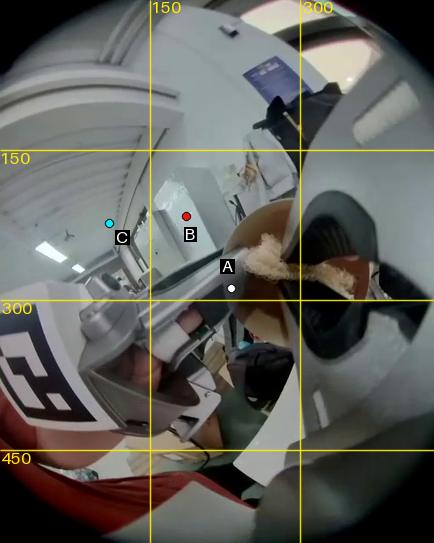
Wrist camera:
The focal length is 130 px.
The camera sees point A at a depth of 8.9 cm.
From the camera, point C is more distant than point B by 171.0 cm.
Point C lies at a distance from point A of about 397.2 cm.
